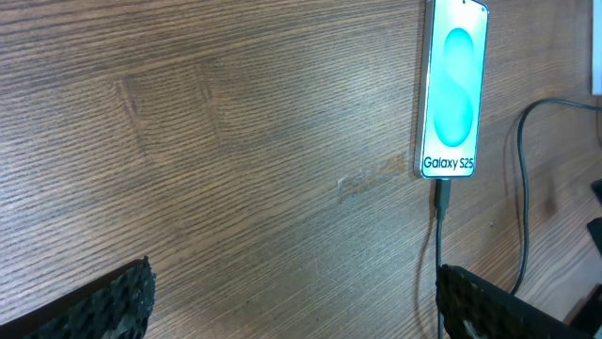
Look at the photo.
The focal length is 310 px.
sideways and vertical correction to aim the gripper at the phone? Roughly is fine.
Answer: 12 cm right; 7 cm up.
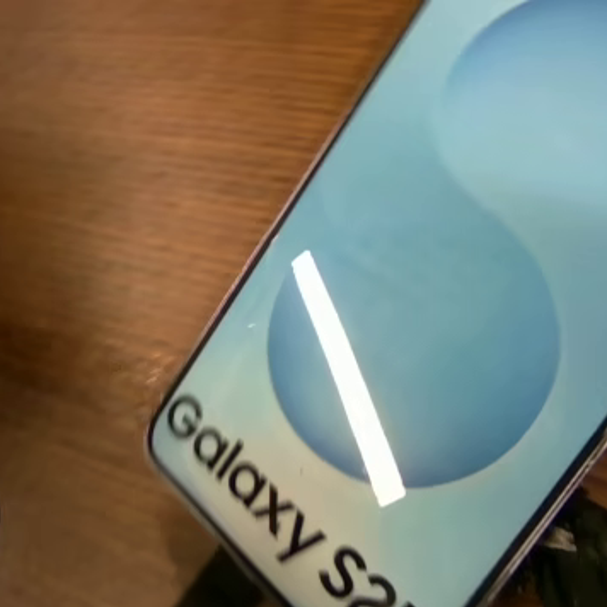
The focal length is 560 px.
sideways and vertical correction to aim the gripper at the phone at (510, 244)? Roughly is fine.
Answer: 4 cm right; 4 cm up.
